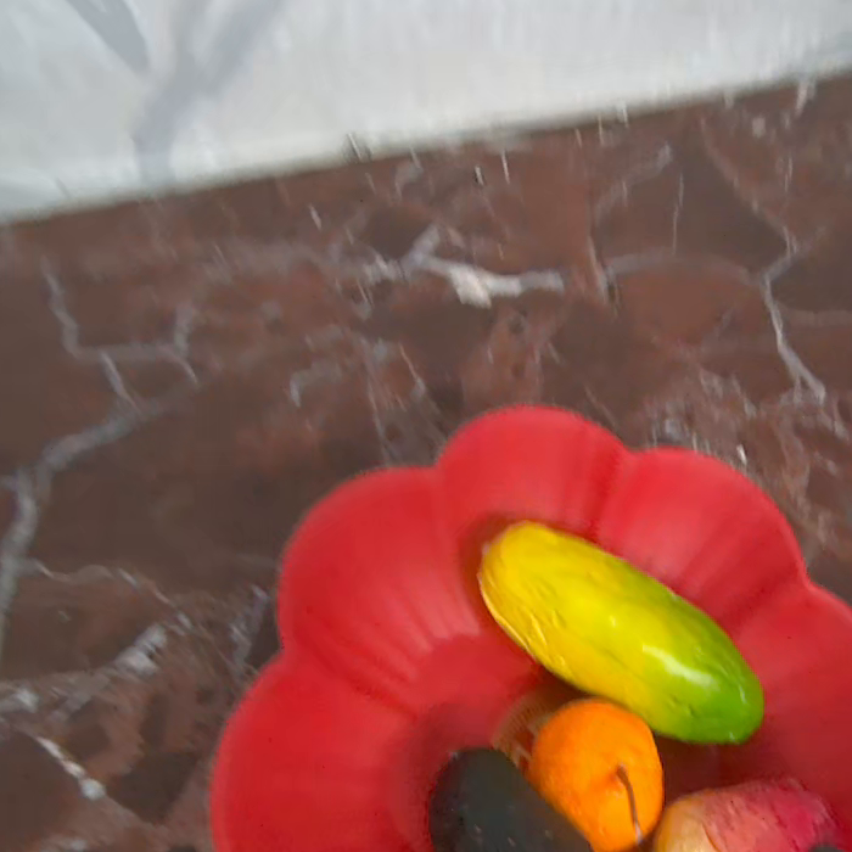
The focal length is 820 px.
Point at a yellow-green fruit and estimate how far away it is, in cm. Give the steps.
Pixel: (623, 640)
Edges: (483, 557), (761, 716)
Span in the image = √((761 − 483)² + (716 − 557)²) = 320 px
Real span ≈ 12.4 cm
Distance = focal length × real span / span in the image = 820 × 12.4 / 320 = 31.8 cm
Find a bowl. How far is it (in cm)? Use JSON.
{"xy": [397, 677], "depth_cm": 32.6}
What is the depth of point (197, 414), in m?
0.373
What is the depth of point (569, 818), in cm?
28.7
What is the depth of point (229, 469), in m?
0.363
